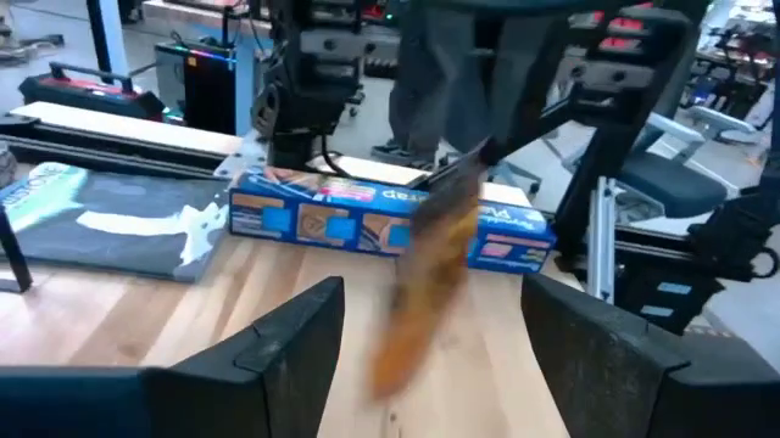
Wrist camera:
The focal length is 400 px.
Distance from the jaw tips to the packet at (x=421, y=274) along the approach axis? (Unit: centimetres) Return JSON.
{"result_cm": 2.0}
